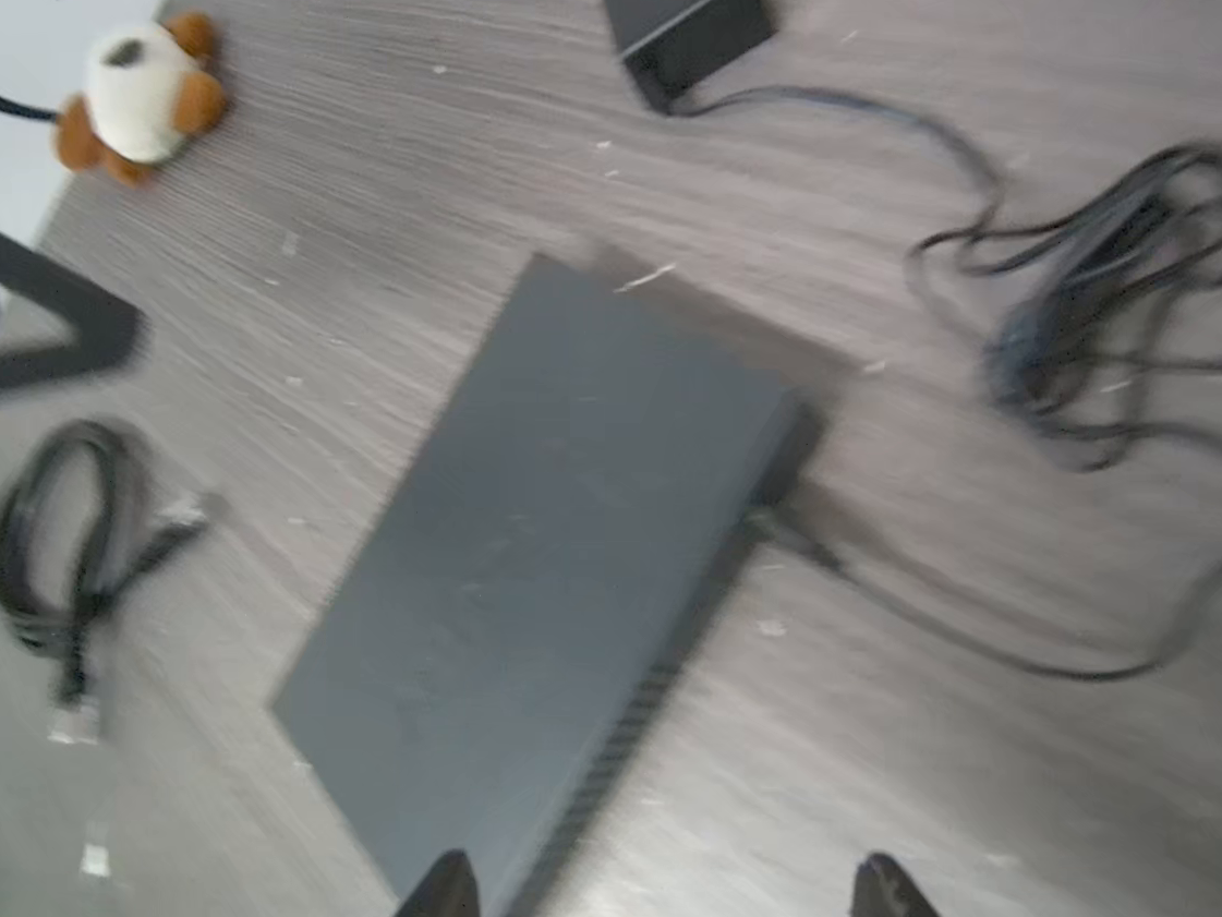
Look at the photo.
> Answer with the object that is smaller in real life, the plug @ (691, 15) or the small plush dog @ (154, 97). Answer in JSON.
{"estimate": "plug"}
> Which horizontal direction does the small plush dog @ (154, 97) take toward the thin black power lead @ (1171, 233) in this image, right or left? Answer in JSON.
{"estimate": "right"}
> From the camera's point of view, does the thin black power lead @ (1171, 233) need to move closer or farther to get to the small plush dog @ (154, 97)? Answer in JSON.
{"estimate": "farther"}
